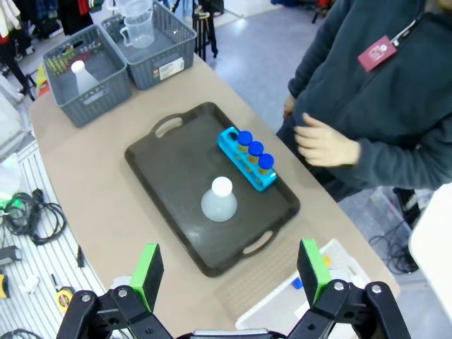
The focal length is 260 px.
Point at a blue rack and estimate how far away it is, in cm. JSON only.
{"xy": [227, 140], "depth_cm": 62.1}
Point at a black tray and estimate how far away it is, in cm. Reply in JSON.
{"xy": [176, 165], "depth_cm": 64.4}
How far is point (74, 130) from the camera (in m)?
0.669
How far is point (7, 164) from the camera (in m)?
0.734
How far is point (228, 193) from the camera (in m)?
0.484
